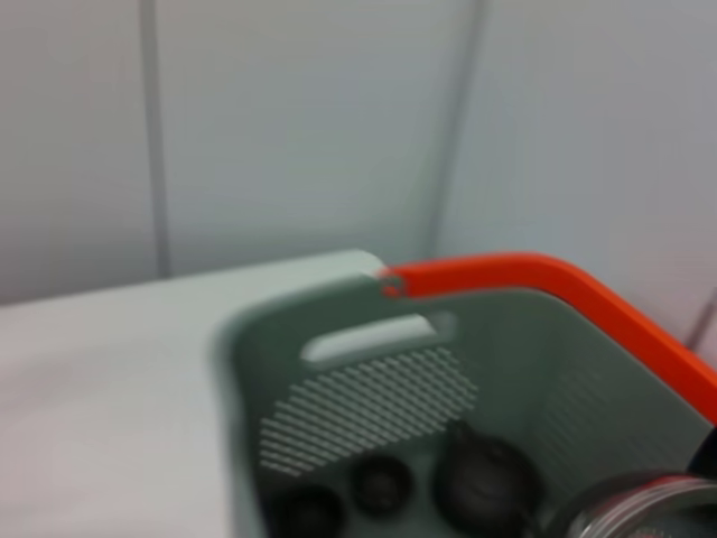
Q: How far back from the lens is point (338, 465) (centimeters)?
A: 50.5 centimeters
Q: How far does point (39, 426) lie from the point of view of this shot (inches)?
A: 21.4 inches
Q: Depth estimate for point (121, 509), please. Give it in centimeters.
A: 48.8 centimeters
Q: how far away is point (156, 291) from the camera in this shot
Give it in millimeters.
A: 694 millimeters
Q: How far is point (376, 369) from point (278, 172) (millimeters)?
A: 335 millimeters
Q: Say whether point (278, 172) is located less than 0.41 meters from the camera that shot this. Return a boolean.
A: false
